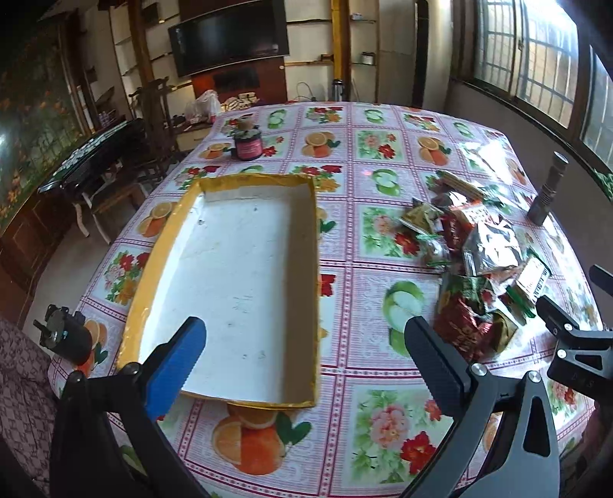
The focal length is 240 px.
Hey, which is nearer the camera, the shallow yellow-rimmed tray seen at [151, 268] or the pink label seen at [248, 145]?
the shallow yellow-rimmed tray
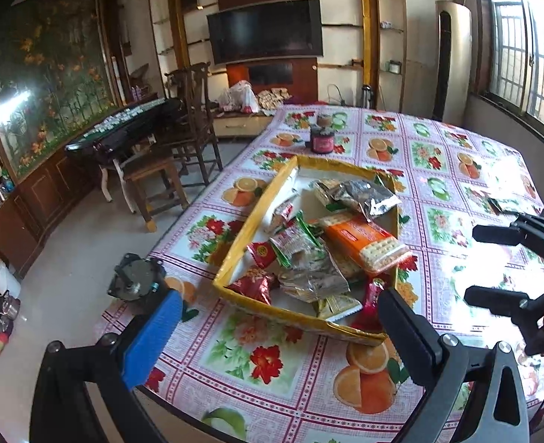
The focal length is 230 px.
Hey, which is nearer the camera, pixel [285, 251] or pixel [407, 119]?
pixel [285, 251]
